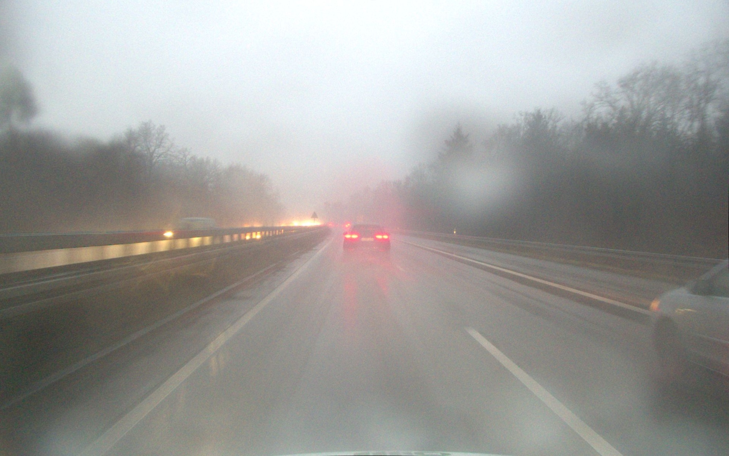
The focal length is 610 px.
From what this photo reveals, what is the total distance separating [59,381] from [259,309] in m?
5.46

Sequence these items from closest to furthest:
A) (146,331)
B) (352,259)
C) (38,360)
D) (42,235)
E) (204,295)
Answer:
(38,360) < (42,235) < (146,331) < (204,295) < (352,259)

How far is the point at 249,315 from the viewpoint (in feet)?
34.4

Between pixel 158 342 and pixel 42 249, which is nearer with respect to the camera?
pixel 42 249

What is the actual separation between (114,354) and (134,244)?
14.2 ft

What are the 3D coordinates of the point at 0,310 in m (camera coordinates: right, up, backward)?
(-3.38, -0.75, -5.60)

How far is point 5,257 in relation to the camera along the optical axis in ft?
22.5

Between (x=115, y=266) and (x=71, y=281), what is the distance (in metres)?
1.98

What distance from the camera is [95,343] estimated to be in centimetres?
679

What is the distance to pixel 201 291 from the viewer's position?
37.2 feet

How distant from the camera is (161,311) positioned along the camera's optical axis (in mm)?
9339

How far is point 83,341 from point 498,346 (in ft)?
16.3

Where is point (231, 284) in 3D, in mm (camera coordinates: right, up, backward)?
(-3171, -1299, -14020)

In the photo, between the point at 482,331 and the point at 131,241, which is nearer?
the point at 482,331

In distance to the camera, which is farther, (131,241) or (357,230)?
(357,230)

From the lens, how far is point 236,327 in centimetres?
924

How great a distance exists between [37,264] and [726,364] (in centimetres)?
818

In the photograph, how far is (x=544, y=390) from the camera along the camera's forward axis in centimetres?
595

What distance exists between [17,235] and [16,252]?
1.06 m

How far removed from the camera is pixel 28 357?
6.06m

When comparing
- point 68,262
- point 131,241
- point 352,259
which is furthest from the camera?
point 352,259

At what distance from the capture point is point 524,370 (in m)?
6.51

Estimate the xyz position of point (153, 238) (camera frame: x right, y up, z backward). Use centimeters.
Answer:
(-421, -26, -1189)
